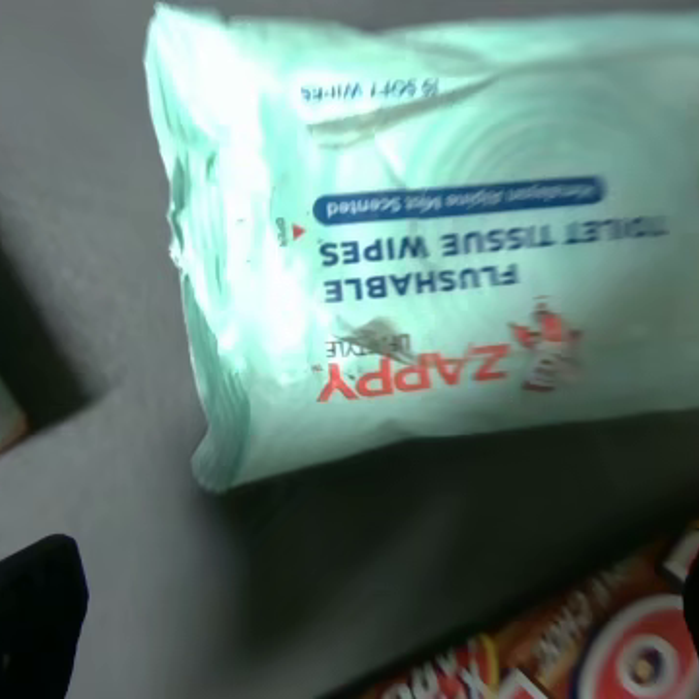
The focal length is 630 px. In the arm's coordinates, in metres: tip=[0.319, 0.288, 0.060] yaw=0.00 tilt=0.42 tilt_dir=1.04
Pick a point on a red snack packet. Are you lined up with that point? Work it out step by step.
Red snack packet: pixel (630, 632)
Going straight down, the gripper lands at: (337, 500)
Gap right in the image ≈ 0.059 m
Gap up in the image ≈ -0.027 m
Image right, in the arm's axes = (cos(yaw), sin(yaw)) = (cos(0.00), sin(0.00)) = (1.000, 0.000)
Image up, in the arm's axes = (-sin(yaw), cos(yaw)) = (0.000, 1.000)
Move = gap right × image right + gap up × image up = 0.059 × (1.000, 0.000) + (-0.027) × (0.000, 1.000) = (0.059, -0.027) m
Goal = tip + move = (0.319, 0.288) + (0.059, -0.027) = (0.378, 0.261) m
Distance to move = √(0.059² + (-0.027)²) = 0.065 m
Lined up (within 0.02 m)? 0.065 ≥ 0.02, so no
